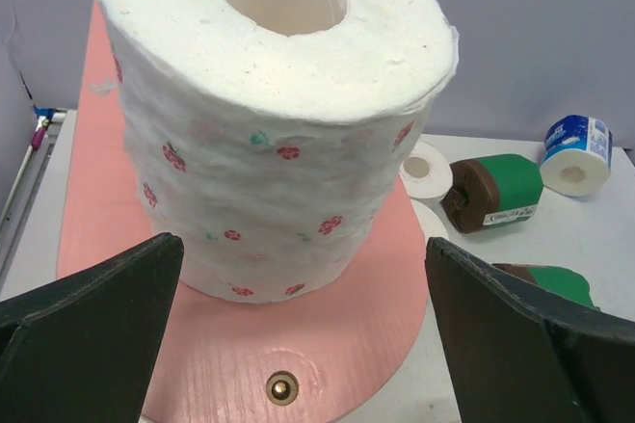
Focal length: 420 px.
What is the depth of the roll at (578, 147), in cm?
76.1
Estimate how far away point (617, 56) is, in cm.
70.2
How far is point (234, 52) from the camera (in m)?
0.103
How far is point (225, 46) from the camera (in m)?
0.104
